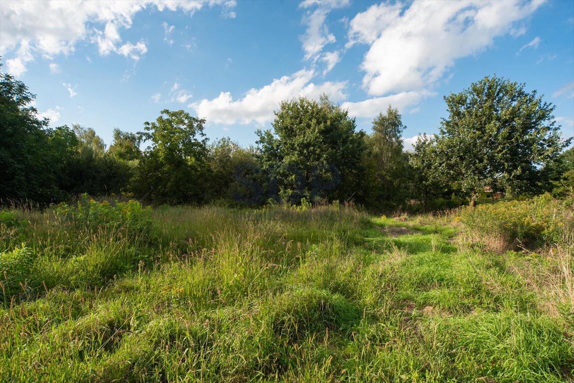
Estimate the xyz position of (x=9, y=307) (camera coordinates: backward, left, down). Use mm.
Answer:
(-2912, 3447, 1446)

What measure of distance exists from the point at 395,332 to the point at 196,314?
231 centimetres

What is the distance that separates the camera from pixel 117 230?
16.3 feet

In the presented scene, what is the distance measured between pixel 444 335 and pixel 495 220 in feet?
16.6

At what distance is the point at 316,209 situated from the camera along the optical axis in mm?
11391

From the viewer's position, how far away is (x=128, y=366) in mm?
2061

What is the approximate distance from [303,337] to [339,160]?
1532 cm

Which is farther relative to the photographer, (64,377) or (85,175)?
(85,175)

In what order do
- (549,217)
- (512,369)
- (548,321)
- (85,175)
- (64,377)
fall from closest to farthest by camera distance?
(64,377) → (512,369) → (548,321) → (549,217) → (85,175)

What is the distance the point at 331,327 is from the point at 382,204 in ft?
61.9

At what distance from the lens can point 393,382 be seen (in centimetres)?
204

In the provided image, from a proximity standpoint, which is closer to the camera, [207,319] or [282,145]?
[207,319]

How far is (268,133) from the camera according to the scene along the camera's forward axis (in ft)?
60.9

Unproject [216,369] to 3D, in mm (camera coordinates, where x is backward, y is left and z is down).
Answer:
(-2129, 641, 1619)

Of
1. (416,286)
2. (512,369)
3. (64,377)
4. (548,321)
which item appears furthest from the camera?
(416,286)

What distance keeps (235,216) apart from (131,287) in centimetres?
529

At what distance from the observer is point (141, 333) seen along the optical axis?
2.35 meters

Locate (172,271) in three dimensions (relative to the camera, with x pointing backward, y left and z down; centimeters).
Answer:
(-381, 186, 129)

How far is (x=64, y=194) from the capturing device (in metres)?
12.7

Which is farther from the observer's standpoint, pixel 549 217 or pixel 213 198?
pixel 213 198

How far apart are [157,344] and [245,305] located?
0.96 metres

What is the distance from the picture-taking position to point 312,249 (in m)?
5.67

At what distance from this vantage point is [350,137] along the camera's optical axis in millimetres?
17594
